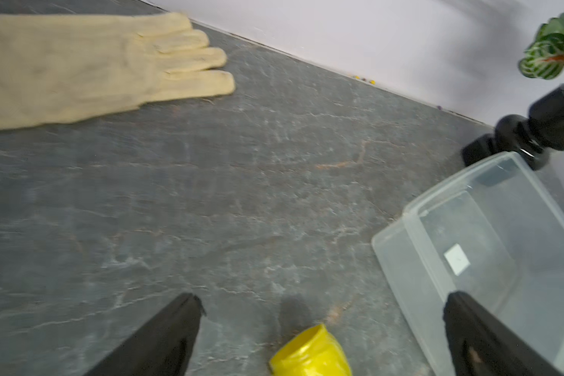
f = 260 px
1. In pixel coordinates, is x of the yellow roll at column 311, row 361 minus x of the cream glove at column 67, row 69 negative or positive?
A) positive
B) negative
A
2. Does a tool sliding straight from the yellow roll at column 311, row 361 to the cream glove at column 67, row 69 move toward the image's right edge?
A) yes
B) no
B
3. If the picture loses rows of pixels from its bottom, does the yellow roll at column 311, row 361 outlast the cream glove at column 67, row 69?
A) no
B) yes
A
